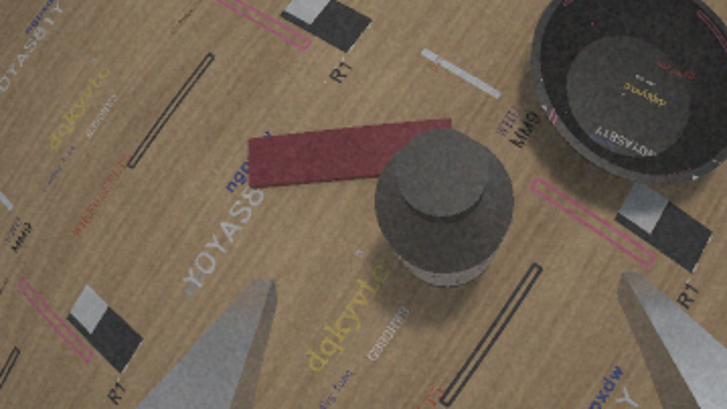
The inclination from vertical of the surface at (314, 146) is 90°.
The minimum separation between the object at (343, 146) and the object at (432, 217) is 0.010 metres.
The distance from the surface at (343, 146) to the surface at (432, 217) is 0.152 metres.
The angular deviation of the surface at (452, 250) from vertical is 29°.
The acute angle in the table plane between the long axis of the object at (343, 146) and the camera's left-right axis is 3°.
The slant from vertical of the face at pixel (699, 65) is 36°.
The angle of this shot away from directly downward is 16°.
